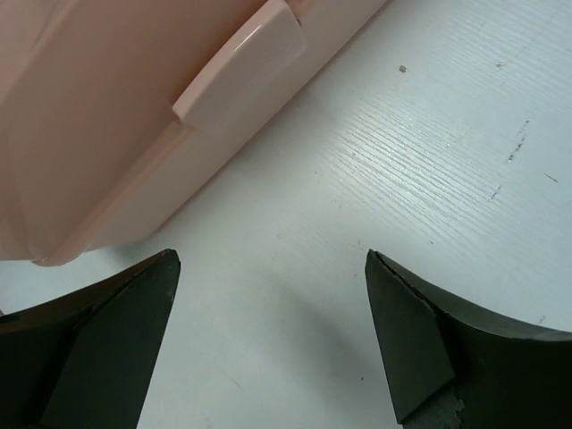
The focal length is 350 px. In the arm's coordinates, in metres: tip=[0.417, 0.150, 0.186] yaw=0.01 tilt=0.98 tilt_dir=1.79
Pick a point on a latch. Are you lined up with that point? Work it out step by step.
Latch: at (237, 72)
Where the gripper would land, going straight down: (336, 249)
Gap right in the image ≈ -0.036 m
Gap up in the image ≈ 0.104 m
Image right, in the arm's axes = (cos(yaw), sin(yaw)) = (cos(0.01), sin(0.01)) = (1.000, 0.010)
Image up, in the arm's axes = (-sin(yaw), cos(yaw)) = (-0.010, 1.000)
Move = gap right × image right + gap up × image up = -0.036 × (1.000, 0.010) + 0.104 × (-0.010, 1.000) = (-0.037, 0.104) m
New position = tip + move = (0.417, 0.150) + (-0.037, 0.104) = (0.380, 0.254) m
Distance to move = √((-0.037)² + 0.104²) = 0.110 m
Lined up (within 0.02 m)? 0.110 ≥ 0.02, so no
